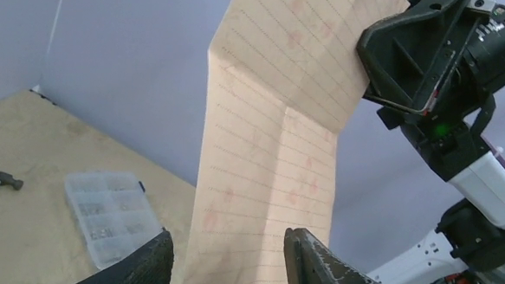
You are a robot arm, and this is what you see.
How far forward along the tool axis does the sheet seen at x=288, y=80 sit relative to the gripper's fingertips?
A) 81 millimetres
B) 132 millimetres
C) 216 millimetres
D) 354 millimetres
A

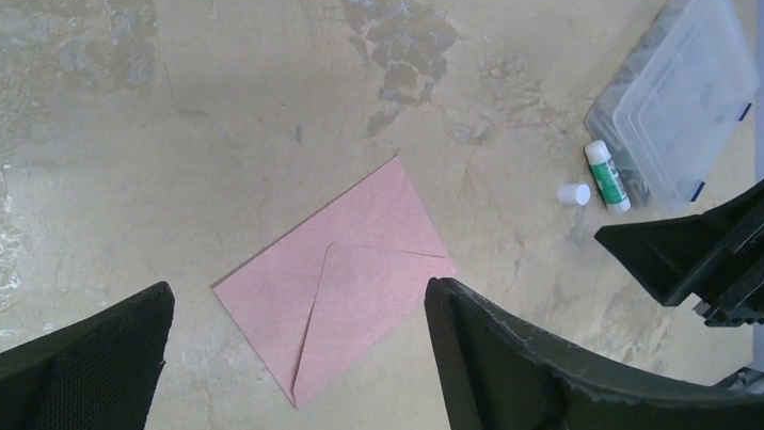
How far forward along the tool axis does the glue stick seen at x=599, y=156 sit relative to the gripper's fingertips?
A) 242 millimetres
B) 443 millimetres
A

